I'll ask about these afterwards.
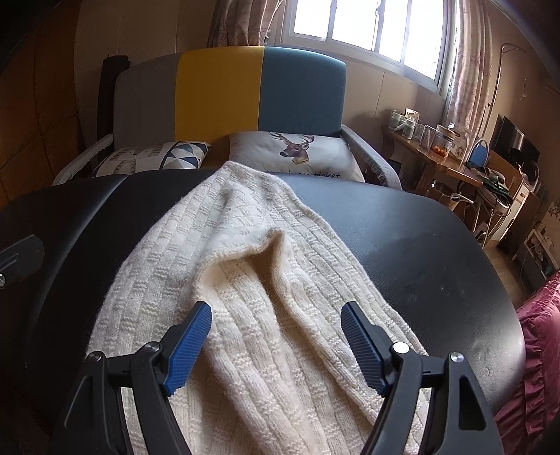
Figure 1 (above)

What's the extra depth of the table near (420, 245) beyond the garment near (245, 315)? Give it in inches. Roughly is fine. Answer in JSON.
{"result_in": 7}
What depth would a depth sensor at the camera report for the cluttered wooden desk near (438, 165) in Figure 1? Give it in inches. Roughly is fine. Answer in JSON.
{"result_in": 28}
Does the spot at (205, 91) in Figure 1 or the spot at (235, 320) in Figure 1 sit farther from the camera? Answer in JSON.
{"result": "spot at (205, 91) in Figure 1"}
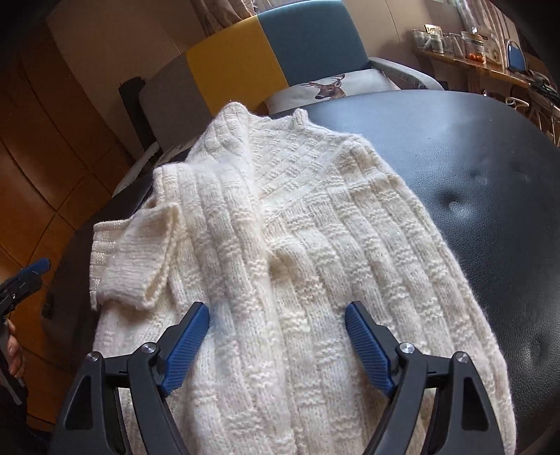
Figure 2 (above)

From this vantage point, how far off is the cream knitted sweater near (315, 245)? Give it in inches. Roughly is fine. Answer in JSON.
{"result_in": 5}
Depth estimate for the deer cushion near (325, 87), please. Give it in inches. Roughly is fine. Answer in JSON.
{"result_in": 23}
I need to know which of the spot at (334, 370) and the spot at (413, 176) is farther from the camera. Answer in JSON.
{"result": "spot at (413, 176)"}
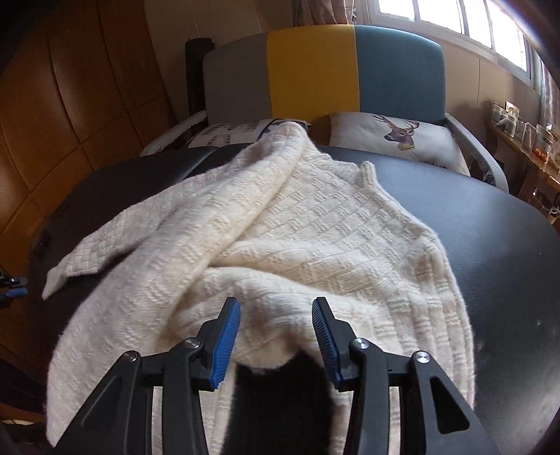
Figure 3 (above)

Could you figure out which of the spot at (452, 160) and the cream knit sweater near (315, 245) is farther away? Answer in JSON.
{"result": "spot at (452, 160)"}
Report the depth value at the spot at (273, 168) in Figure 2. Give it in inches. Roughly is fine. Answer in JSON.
{"result_in": 9}
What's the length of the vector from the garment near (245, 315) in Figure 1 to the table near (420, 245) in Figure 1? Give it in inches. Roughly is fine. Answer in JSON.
{"result_in": 13}
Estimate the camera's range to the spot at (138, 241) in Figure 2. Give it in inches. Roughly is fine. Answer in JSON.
{"result_in": 6}
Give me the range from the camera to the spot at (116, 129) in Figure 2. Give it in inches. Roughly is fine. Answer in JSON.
{"result_in": 44}
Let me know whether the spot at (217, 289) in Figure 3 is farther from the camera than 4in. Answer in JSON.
{"result": true}
